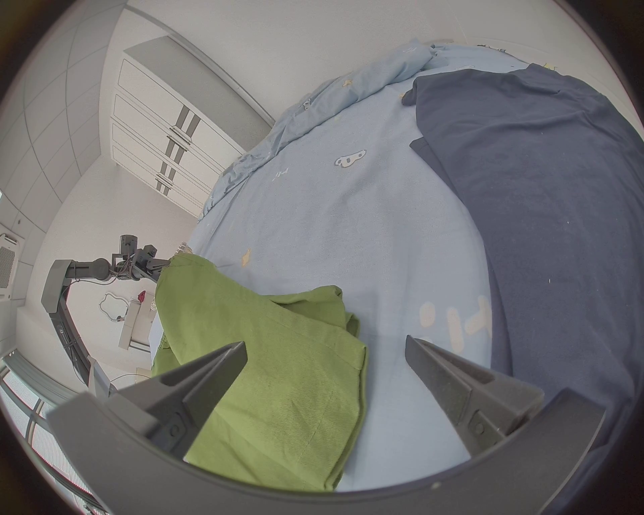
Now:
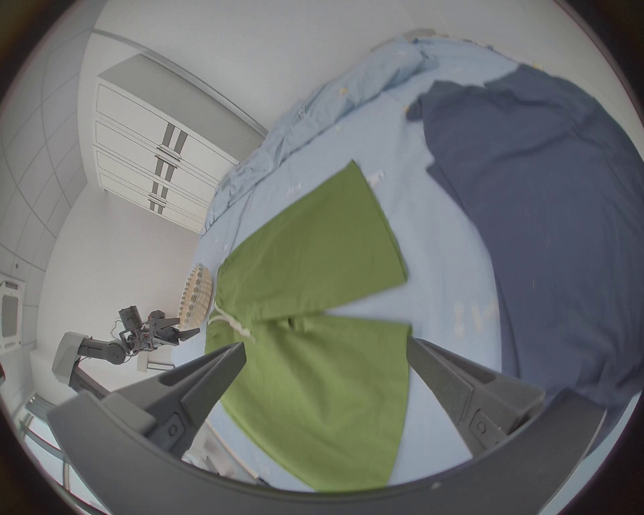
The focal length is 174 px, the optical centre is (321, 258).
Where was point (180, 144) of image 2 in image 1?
[193, 128]
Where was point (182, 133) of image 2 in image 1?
[196, 117]
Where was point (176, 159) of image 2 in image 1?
[187, 142]
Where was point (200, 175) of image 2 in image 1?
[207, 161]
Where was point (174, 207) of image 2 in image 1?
[179, 190]
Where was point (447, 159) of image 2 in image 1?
[436, 134]
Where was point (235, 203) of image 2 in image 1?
[232, 189]
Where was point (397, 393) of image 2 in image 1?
[318, 418]
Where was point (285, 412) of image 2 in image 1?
hidden
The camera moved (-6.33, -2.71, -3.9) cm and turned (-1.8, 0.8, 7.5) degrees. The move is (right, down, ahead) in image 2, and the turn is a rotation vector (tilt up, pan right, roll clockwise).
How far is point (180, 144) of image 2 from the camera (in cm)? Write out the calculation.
Same point in image 1: (193, 128)
Lens distortion: too large to triangulate
Depth by eye ≈ 95.1 cm
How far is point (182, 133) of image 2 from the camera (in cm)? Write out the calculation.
Same point in image 1: (196, 117)
Lens distortion: too large to triangulate
Depth by eye ≈ 87.4 cm
